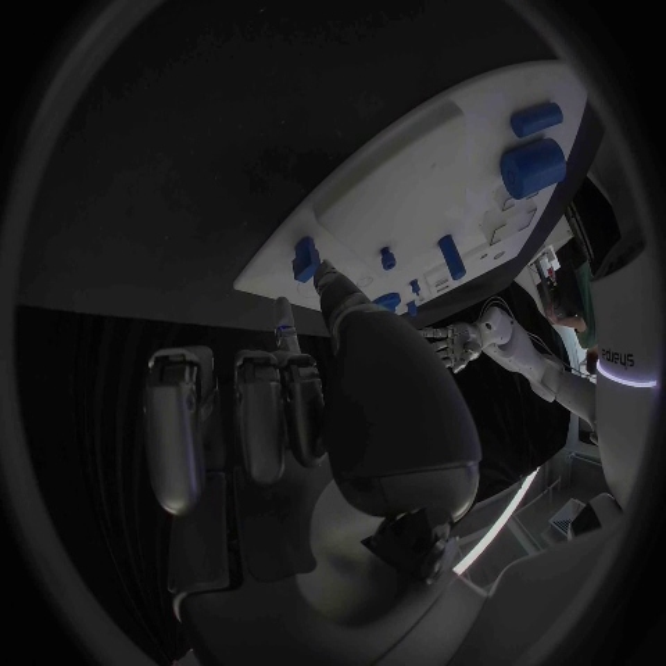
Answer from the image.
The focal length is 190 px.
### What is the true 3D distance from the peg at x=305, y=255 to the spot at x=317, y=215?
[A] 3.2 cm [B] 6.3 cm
A

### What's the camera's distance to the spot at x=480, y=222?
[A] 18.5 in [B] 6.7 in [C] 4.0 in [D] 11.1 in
B

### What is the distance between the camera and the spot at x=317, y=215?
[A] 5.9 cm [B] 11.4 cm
B

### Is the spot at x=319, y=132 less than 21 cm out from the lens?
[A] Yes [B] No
A

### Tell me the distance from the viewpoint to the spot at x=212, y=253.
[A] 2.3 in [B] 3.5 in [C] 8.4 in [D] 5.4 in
D

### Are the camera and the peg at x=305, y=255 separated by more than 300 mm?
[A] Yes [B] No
B

